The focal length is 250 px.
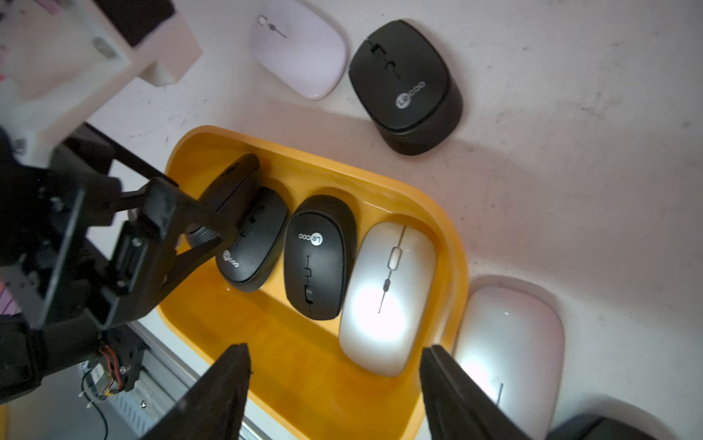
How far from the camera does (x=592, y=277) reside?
154mm

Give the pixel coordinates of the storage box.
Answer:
(453, 244)

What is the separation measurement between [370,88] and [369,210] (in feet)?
0.28

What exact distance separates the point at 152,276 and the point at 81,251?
0.105 ft

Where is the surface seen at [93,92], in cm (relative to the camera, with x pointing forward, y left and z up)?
(11.1, 11.2, 5.3)

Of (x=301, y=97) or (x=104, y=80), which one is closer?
(x=104, y=80)

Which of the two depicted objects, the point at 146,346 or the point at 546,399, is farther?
the point at 146,346

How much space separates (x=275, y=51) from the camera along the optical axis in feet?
0.80

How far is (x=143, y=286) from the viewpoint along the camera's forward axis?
0.430 ft

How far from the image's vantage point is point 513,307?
0.17 meters

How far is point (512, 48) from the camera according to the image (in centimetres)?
17.1

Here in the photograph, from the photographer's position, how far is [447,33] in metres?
0.19

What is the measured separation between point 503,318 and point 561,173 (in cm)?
9.8

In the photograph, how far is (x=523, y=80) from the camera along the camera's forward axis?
169mm

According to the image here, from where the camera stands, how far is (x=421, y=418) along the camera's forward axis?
0.471 ft

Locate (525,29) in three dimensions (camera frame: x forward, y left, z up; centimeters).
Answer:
(16.8, -12.6, 12.1)

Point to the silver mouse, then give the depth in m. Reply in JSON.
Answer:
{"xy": [384, 304], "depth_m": 0.178}

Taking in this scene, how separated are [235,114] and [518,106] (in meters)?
0.26

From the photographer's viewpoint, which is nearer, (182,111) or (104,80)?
(104,80)
